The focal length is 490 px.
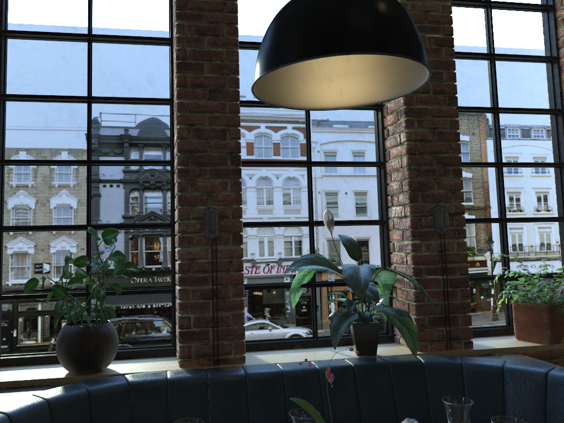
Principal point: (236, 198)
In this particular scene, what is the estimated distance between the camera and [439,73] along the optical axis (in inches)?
104

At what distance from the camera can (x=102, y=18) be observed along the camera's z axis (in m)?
2.66

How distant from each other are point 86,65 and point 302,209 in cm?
142

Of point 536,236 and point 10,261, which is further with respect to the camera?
point 536,236

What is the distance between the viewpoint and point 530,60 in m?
3.09

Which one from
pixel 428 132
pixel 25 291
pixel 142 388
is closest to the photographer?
pixel 142 388

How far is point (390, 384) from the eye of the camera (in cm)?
225

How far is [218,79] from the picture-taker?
2434mm

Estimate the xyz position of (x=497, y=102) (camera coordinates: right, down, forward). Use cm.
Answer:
(161, -59, 299)

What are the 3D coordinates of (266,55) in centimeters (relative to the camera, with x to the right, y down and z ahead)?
(9, -40, 137)

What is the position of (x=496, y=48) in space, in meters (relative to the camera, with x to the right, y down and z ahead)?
(1.64, -0.95, 3.06)

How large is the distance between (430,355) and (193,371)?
45.8 inches

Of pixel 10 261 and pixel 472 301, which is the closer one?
pixel 10 261

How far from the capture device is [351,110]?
2855 mm

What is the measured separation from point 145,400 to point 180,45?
5.45 ft

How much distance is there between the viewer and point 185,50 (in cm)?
242

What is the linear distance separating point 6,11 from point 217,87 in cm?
121

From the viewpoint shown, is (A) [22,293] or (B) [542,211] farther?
(B) [542,211]

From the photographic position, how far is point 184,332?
2291 mm

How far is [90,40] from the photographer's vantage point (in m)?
2.61

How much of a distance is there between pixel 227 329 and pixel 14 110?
5.15 feet

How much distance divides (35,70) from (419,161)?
2.10 m

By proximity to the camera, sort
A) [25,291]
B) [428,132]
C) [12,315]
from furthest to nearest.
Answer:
[428,132], [12,315], [25,291]
